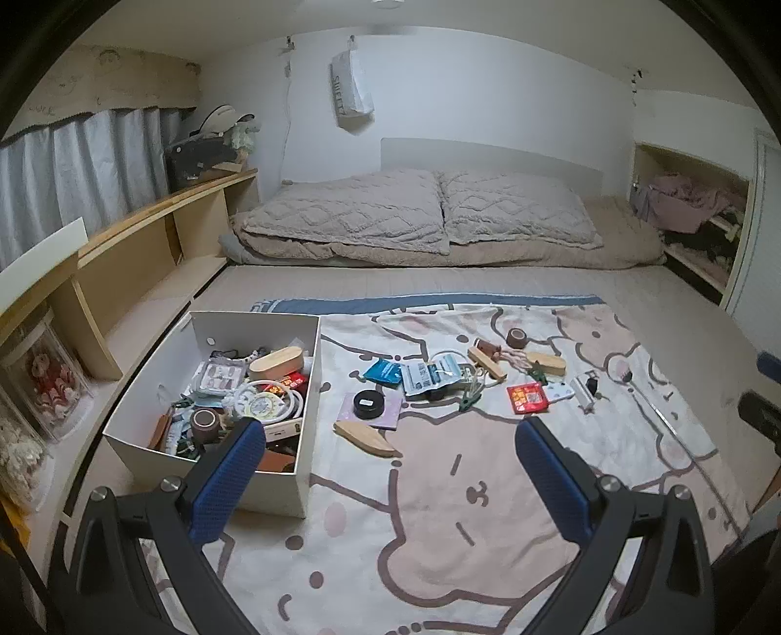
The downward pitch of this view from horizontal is 32°.
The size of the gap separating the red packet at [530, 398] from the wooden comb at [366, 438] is 214 mm.
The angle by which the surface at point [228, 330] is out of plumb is 3°.
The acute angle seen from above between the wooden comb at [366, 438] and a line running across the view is 36°.
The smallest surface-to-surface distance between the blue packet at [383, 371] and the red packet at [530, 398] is 190 mm.
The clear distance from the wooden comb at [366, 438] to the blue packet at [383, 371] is 97 mm.
